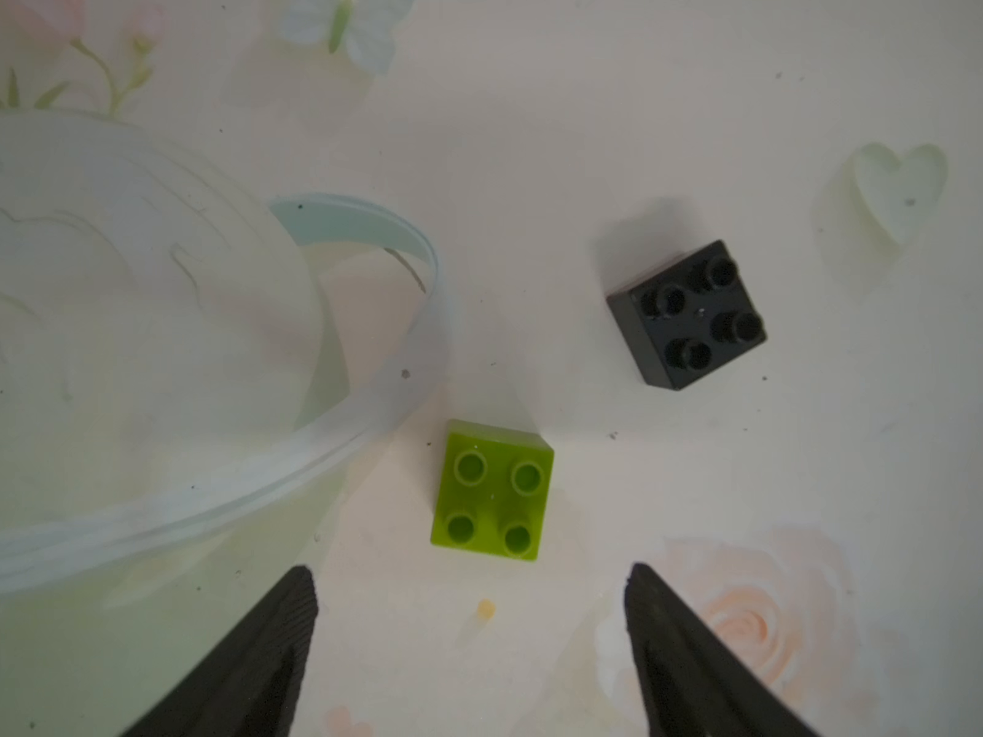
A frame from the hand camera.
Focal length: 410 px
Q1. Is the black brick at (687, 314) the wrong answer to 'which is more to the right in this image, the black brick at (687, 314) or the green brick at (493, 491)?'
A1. no

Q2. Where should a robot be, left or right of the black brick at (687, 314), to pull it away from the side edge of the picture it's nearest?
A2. left

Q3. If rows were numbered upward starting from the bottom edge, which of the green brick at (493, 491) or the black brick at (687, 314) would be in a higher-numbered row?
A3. the black brick

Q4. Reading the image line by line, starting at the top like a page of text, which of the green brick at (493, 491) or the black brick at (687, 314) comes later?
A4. the green brick

